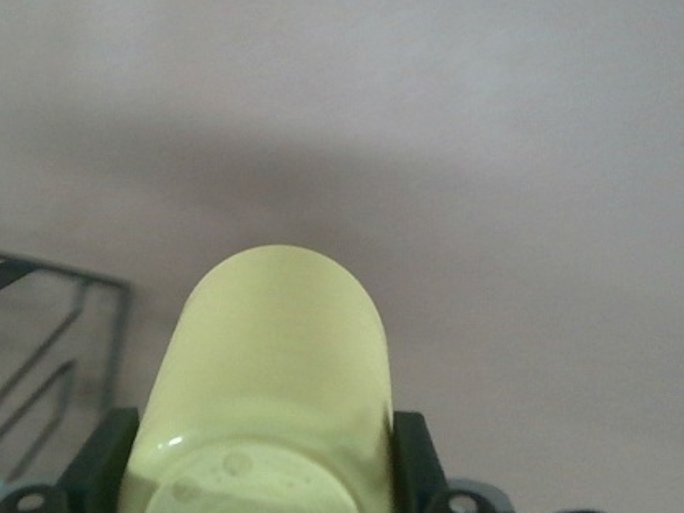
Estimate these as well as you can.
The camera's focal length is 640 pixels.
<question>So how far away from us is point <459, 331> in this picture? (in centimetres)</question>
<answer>38.4 cm</answer>
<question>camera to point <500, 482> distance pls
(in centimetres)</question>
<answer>40.7 cm</answer>
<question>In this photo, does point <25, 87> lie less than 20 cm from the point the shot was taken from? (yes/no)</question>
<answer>no</answer>
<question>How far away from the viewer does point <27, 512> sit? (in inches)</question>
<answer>4.3 in</answer>
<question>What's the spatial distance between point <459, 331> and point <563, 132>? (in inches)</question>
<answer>5.1 in</answer>
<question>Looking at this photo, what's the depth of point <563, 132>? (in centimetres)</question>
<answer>35.7 cm</answer>
